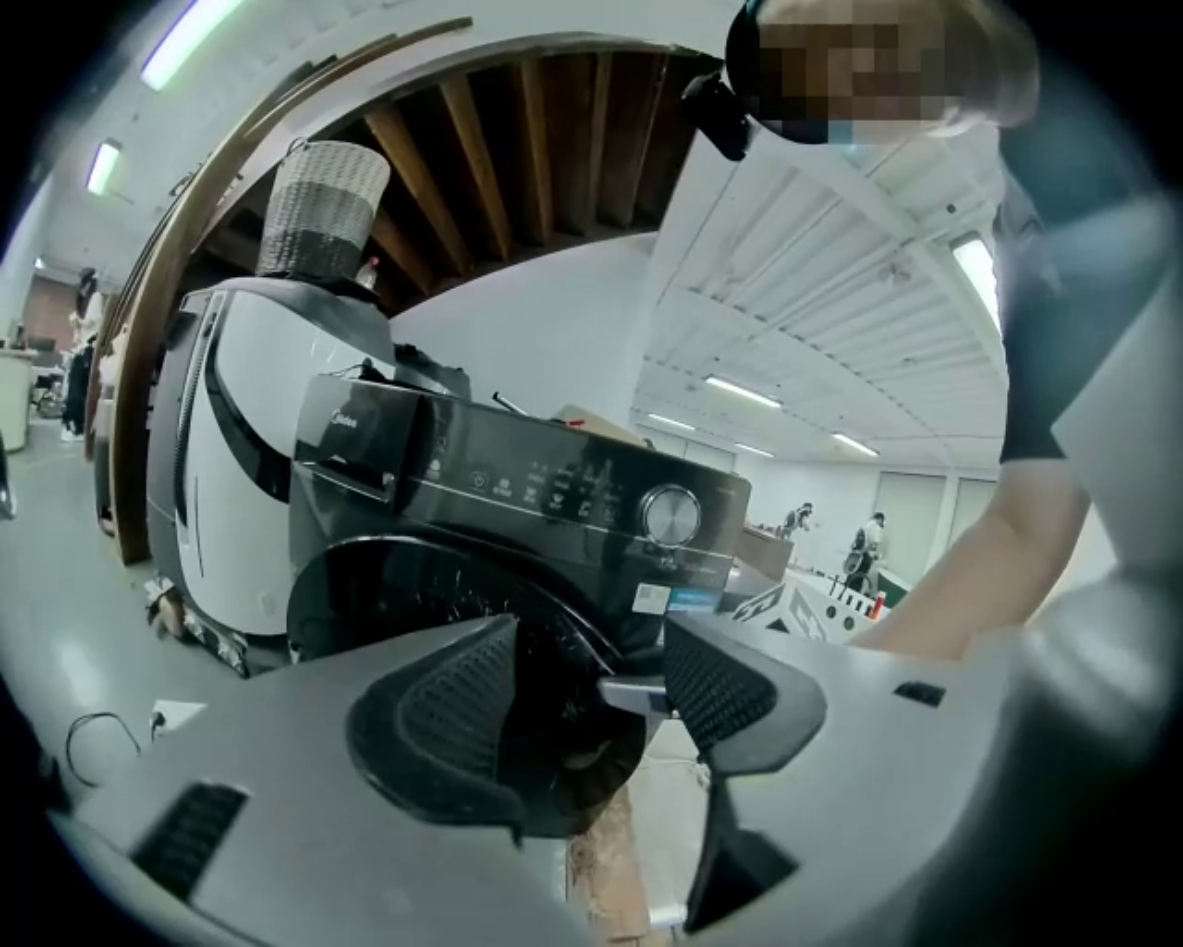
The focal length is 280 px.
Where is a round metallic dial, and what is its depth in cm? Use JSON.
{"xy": [670, 516], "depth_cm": 27.4}
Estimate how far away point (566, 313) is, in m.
1.644
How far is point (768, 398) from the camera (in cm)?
366.7
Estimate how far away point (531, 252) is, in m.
1.507
